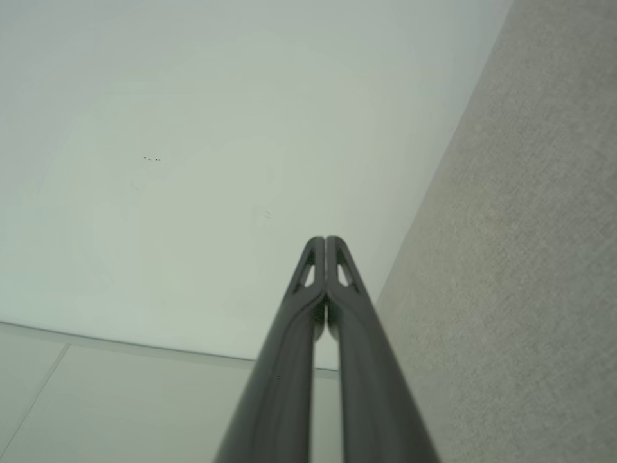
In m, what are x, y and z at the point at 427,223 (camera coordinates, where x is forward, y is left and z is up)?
(0.385, -0.147, 0.010)

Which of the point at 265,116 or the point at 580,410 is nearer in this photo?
the point at 580,410

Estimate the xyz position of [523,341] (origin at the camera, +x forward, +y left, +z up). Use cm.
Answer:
(19.1, -13.5, -7.0)

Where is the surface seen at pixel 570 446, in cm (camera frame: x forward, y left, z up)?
(15.1, -13.5, -11.1)

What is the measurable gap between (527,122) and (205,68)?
0.499m

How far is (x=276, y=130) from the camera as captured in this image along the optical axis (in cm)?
58.3

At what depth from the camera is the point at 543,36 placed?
0.220 meters

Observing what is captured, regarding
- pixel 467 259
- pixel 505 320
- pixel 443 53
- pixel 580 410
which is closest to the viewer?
pixel 580 410

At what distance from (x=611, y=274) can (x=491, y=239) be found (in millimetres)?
99

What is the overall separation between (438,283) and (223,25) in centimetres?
50.2

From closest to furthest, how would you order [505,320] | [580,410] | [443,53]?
[580,410]
[505,320]
[443,53]

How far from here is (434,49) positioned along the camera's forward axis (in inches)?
19.39

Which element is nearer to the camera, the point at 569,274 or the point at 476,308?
the point at 569,274

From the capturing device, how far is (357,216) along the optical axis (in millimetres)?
681

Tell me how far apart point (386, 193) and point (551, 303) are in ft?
1.585

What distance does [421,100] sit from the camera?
53.7 centimetres

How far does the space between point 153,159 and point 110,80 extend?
0.146 metres

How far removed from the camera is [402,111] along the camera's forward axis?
21.65 inches

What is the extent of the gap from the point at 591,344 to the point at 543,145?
0.418ft

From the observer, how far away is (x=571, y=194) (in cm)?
17.3

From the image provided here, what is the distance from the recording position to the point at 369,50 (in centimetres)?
49.8

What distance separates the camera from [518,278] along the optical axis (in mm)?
204

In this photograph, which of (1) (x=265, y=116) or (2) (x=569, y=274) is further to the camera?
(1) (x=265, y=116)
